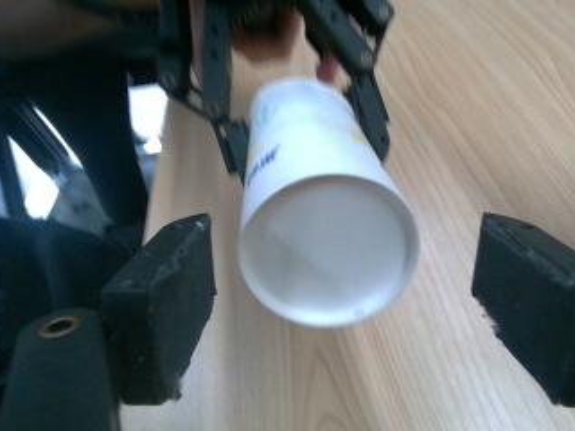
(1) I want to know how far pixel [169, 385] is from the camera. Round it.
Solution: ~0.07m
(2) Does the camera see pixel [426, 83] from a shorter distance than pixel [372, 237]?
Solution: nope
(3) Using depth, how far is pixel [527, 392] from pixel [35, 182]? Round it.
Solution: ~1.45m
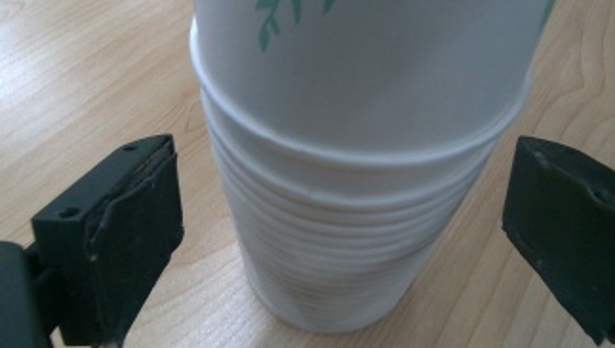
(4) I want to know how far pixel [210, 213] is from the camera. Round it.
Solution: ~0.19m
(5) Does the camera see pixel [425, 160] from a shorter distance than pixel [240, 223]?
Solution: yep
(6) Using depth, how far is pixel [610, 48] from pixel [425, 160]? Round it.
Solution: ~0.27m
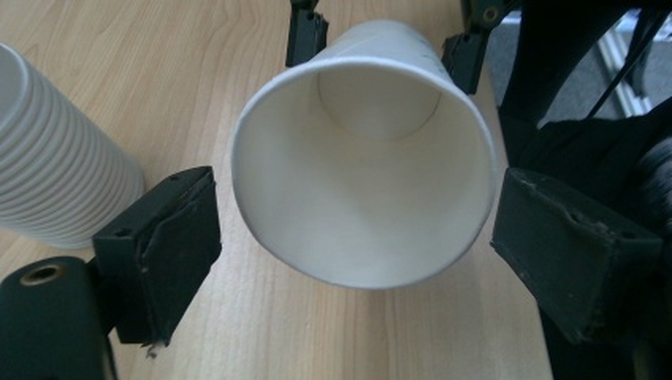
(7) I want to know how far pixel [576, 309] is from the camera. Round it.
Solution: ~0.07m
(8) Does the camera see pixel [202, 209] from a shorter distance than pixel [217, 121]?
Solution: yep
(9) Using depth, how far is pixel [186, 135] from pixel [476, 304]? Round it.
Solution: ~0.23m
